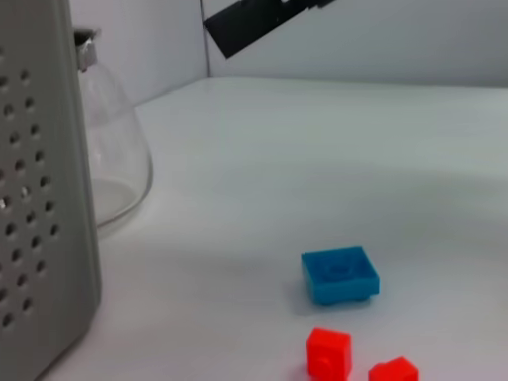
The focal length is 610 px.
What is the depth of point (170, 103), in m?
0.68
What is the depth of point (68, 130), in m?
0.24
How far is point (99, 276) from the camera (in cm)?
27.5
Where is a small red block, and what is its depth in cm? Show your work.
Position in the image: (328, 346)
Endpoints: (307, 354), (350, 354)
Size in the image = 350 − 307 = 43 px
Real size ≈ 1.7 cm
Depth = focal length × real size / size in the image = 610 × 1.7 / 43 = 24.1 cm
